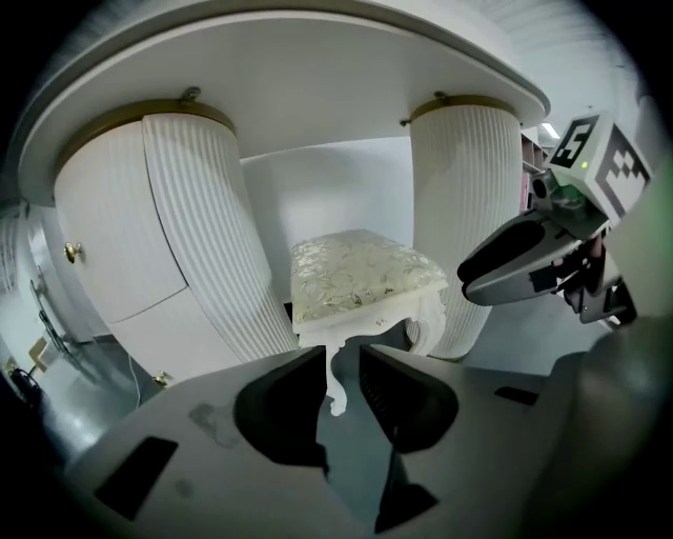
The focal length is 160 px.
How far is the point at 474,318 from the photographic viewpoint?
1.121 ft

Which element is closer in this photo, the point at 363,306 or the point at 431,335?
the point at 363,306

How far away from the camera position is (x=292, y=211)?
581 millimetres

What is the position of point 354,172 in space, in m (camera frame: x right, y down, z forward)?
(0.059, -0.383, 0.567)

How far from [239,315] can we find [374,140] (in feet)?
2.365

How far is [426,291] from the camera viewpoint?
210mm

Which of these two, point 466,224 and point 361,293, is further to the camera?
point 466,224

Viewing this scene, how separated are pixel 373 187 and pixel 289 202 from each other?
0.345 m

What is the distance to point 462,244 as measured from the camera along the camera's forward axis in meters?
0.279

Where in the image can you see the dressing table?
(314, 95)

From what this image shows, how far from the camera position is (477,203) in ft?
0.747

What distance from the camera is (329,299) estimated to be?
0.201m

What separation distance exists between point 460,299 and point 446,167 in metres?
0.295

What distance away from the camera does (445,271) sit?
0.328 metres

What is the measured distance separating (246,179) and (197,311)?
51.9cm

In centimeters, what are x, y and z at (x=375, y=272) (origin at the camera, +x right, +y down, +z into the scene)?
(5.3, 0.4, 23.0)

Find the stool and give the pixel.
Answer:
(358, 277)

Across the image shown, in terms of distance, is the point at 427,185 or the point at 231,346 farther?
the point at 427,185

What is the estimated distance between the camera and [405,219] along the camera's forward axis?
70.2cm
